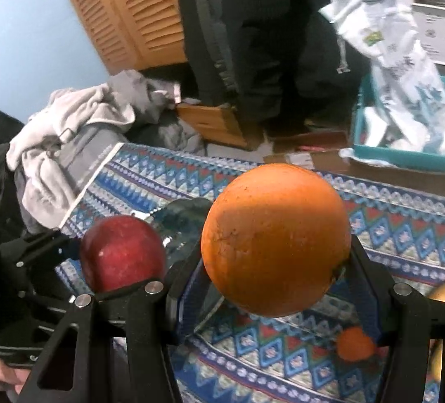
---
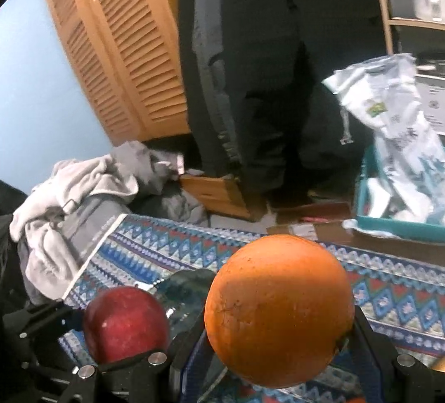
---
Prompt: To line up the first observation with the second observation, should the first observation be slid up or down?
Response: Down

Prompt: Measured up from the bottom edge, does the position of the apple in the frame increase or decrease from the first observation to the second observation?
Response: Decrease

